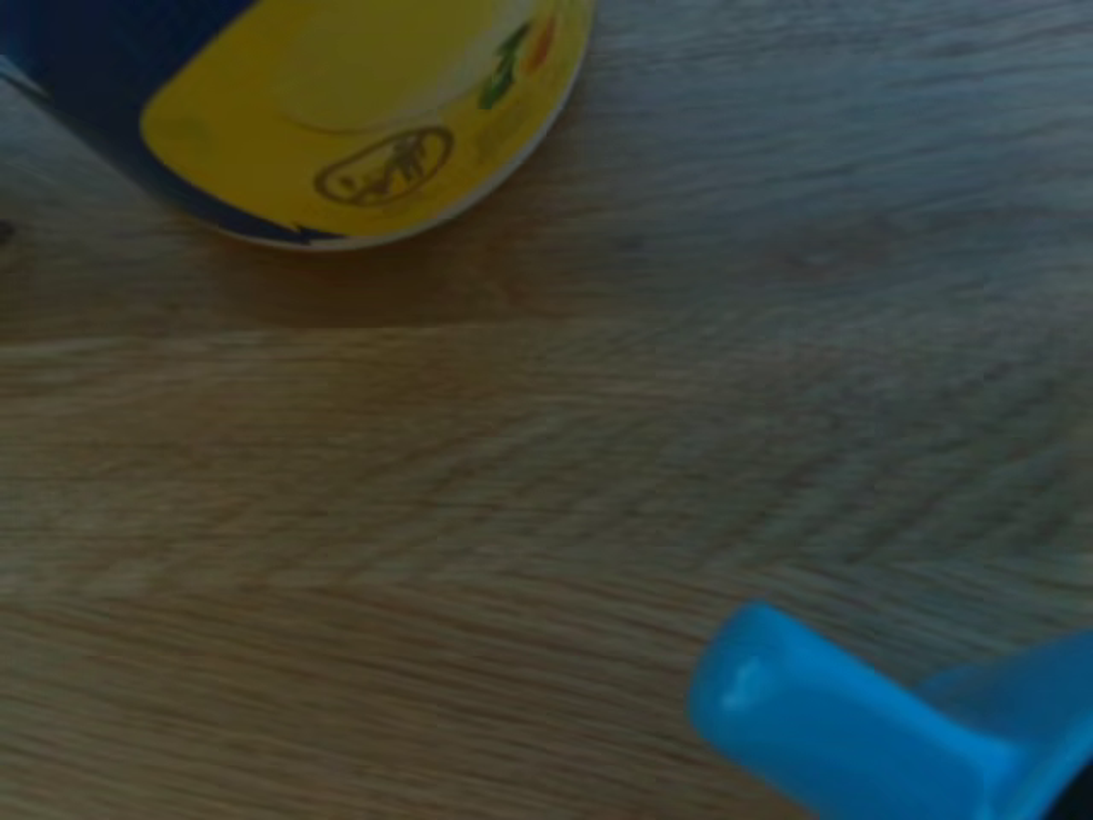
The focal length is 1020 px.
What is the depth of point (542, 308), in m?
0.202
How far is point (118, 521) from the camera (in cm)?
19.8
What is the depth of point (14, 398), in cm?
20.2
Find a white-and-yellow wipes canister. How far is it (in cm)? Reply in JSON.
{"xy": [340, 101], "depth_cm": 13.7}
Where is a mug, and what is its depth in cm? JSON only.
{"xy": [856, 735], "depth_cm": 10.1}
